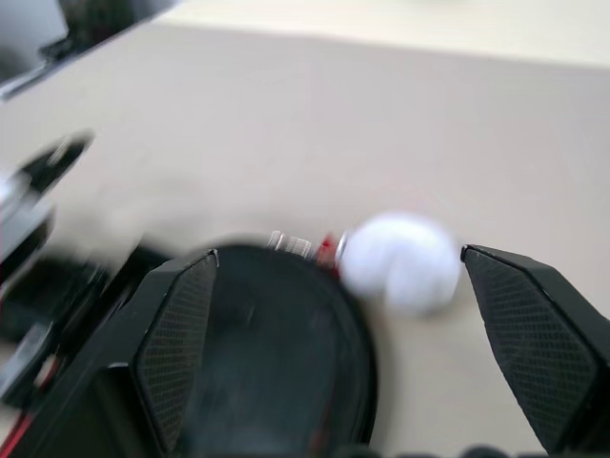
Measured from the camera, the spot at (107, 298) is 8.2 in away.
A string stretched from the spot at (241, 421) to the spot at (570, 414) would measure 5.9 in.
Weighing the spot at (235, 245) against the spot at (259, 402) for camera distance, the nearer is the spot at (259, 402).
